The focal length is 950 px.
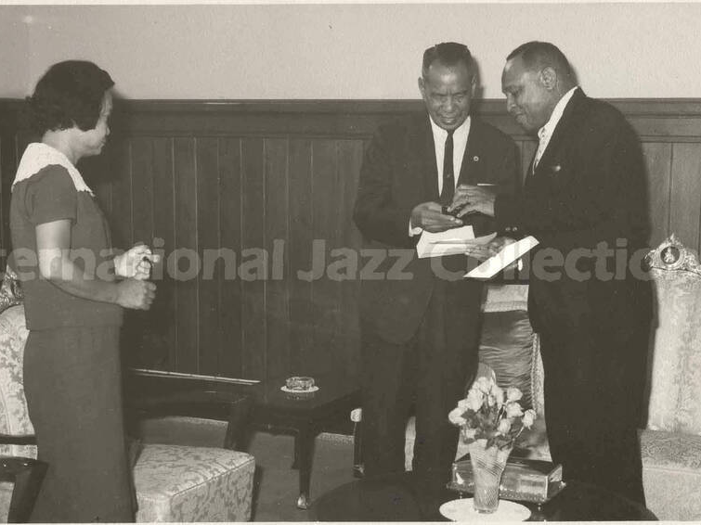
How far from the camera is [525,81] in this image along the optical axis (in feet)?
10.3

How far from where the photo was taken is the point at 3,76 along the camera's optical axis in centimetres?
502

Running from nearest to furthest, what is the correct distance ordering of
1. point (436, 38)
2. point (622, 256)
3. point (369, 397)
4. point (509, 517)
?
point (509, 517) < point (622, 256) < point (369, 397) < point (436, 38)

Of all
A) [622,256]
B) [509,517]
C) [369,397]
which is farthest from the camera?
[369,397]

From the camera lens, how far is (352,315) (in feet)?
15.5

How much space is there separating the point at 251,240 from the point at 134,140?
2.78 feet

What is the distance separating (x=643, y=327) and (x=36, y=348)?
6.08 ft

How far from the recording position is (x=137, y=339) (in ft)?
17.1

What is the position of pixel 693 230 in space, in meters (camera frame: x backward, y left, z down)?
(-4.19, -1.50, -0.14)

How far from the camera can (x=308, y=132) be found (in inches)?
185

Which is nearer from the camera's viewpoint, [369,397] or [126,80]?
[369,397]

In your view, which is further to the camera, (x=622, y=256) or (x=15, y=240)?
(x=622, y=256)

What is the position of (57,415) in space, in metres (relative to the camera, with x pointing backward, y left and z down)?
(-2.48, 0.77, 0.40)

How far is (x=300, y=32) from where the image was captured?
468 cm

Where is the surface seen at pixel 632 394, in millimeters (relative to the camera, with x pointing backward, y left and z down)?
(-3047, -900, 422)

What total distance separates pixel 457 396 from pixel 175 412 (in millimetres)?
1032

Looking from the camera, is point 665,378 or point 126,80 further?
point 126,80

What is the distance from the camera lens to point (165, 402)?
3107 millimetres

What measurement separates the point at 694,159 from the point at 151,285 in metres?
2.61

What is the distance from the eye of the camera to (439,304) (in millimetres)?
3365

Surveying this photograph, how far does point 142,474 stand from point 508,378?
5.17 ft

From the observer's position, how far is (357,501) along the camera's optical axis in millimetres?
2562

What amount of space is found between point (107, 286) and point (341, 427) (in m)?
2.49
